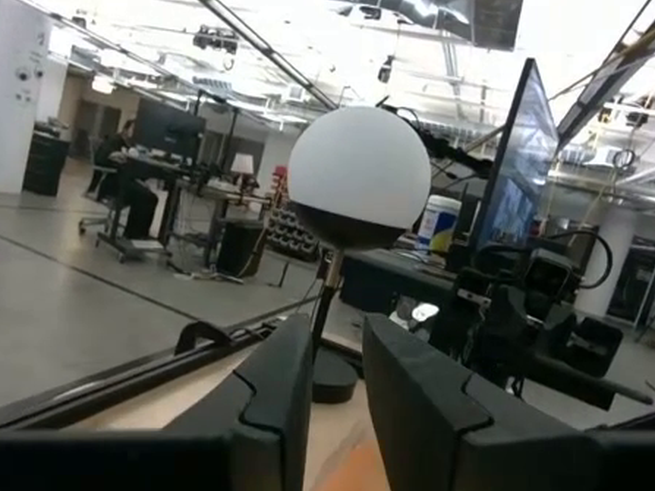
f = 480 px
Is it the case that the spot at pixel (601, 19) lies farther from the camera than the spot at pixel (63, 340)? (yes/no) -> Yes.
Can you tell how far the spot at pixel (69, 144) is from the camera? (in feet) Roughly is fine. Answer in a sentence. -> From the lens, the spot at pixel (69, 144) is about 16 feet away.
camera to the spot at pixel (444, 282) distance pls
(in feet) Roughly is fine. Answer in a sentence. -> The spot at pixel (444, 282) sits 4 feet from the camera.
how far the spot at pixel (444, 282) from the spot at pixel (601, 19)
(in feet) Roughly is fine. Answer in a sentence. -> In the real scene, the spot at pixel (444, 282) and the spot at pixel (601, 19) are separated by 11 feet, point to point.
